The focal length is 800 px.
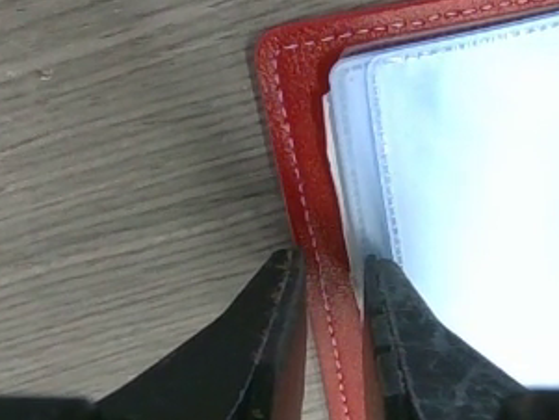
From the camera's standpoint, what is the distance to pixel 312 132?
0.140 m

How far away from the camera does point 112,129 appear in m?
0.138

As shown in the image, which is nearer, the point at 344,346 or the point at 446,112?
the point at 446,112

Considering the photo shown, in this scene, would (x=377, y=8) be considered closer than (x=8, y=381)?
Yes

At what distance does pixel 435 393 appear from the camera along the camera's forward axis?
83 millimetres

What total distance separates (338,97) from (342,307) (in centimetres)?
4.4

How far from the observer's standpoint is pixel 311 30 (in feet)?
0.432

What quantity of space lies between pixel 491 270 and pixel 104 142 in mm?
76

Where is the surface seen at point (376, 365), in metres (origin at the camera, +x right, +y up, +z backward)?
(0.012, -0.018, -0.095)

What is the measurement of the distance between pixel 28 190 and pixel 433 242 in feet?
0.241

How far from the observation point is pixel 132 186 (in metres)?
0.143

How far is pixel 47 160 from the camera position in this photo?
0.139 meters

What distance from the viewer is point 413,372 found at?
89mm

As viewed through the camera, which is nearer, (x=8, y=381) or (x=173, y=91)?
(x=173, y=91)

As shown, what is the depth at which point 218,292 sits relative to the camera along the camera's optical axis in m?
0.156

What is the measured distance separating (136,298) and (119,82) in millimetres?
43

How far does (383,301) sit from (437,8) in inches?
1.99

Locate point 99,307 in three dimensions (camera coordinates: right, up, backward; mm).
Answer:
(-33, -18, -155)

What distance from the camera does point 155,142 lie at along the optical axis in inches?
5.50

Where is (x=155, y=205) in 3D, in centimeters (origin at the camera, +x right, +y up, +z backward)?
(-2.2, 0.1, -14.5)
